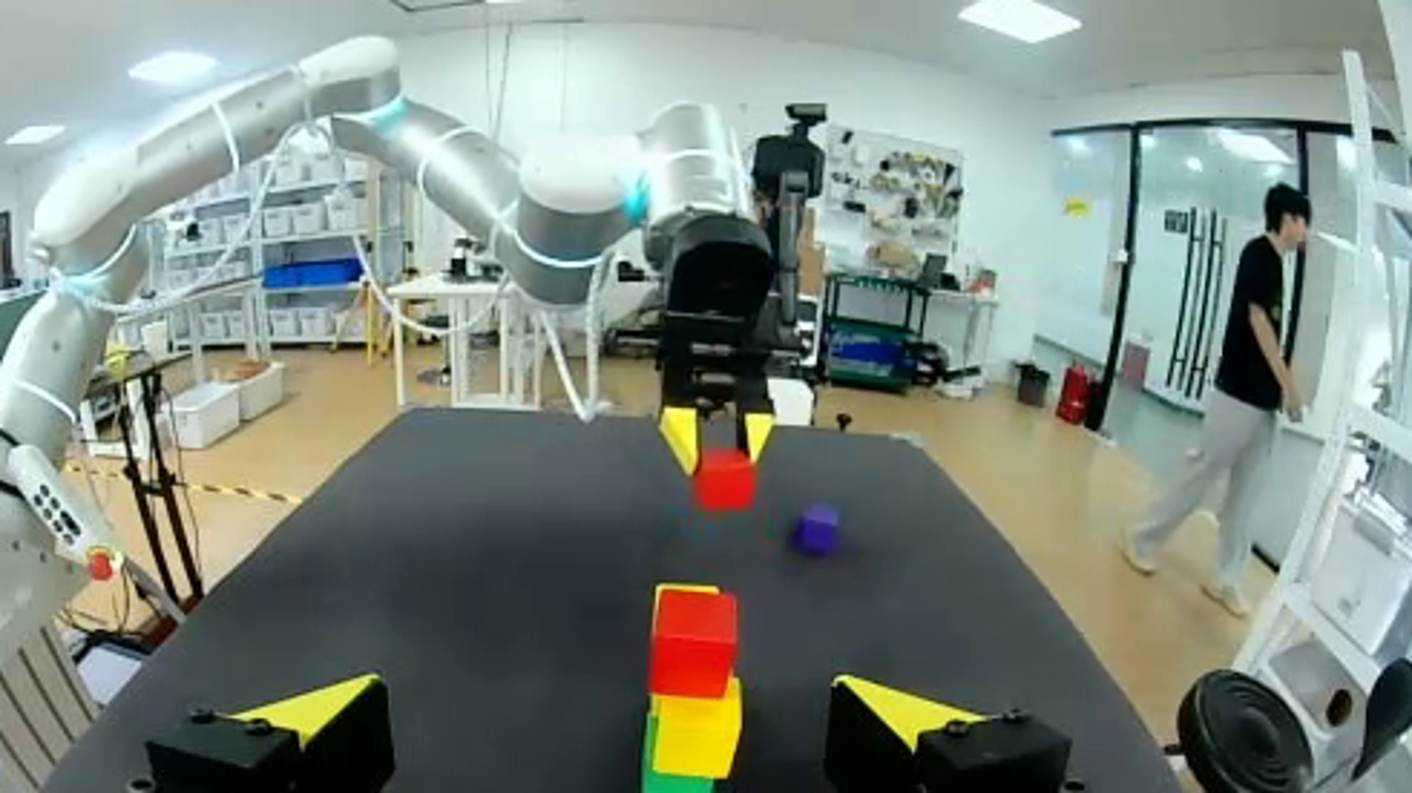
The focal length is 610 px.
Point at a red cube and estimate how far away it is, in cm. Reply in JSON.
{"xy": [700, 622], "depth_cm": 21.6}
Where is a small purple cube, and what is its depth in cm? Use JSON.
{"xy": [821, 524], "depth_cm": 48.3}
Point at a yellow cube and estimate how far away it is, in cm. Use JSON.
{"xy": [700, 731], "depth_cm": 20.8}
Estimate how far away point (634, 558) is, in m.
0.48
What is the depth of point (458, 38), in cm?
367.1
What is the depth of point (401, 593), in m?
0.41
